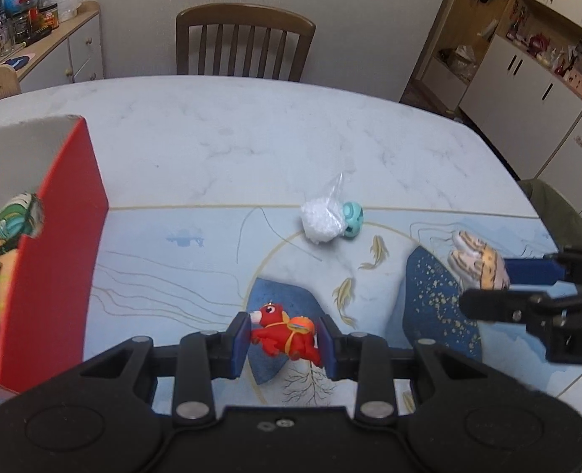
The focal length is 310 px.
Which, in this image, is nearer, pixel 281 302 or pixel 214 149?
pixel 281 302

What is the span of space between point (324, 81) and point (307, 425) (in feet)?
4.313

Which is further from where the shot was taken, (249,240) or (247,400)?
(249,240)

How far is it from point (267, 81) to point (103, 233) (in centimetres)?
38.3

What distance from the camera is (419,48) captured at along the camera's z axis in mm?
1084

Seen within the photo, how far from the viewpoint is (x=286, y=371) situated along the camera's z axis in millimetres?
224

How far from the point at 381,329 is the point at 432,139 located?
0.396 meters

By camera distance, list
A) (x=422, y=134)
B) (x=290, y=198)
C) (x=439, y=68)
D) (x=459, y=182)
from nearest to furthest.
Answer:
1. (x=290, y=198)
2. (x=459, y=182)
3. (x=422, y=134)
4. (x=439, y=68)

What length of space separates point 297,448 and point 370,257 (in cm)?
27.3

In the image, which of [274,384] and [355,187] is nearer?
[274,384]

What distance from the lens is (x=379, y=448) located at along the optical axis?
4.8 centimetres

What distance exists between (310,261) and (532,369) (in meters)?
0.300

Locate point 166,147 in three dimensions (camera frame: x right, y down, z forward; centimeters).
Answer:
(-15.0, -10.8, 34.8)

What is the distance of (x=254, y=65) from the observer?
0.989m

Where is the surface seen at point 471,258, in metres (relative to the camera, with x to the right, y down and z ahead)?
(0.102, 0.011, 0.156)

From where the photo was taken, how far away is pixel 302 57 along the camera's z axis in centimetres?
92.9

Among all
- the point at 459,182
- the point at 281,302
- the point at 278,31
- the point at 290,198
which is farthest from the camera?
the point at 278,31

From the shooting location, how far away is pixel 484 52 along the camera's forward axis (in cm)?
190.2

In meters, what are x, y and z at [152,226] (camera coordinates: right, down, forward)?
(-0.132, -0.011, 0.278)

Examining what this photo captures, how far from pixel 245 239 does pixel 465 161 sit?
0.434 metres

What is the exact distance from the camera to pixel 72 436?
1.58 inches

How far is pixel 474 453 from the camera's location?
40mm

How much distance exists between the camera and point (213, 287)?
0.837ft
